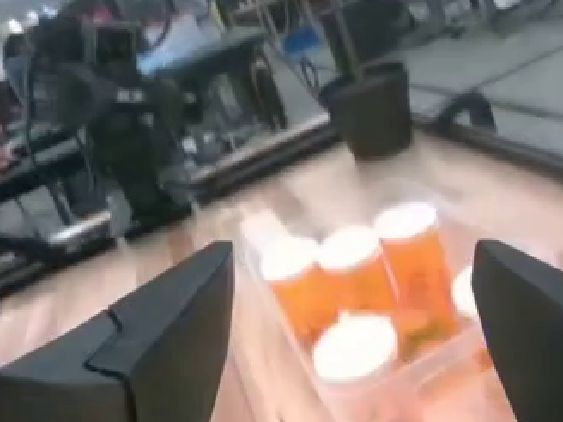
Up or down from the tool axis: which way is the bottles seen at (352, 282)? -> Down
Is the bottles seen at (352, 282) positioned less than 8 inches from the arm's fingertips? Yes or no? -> No
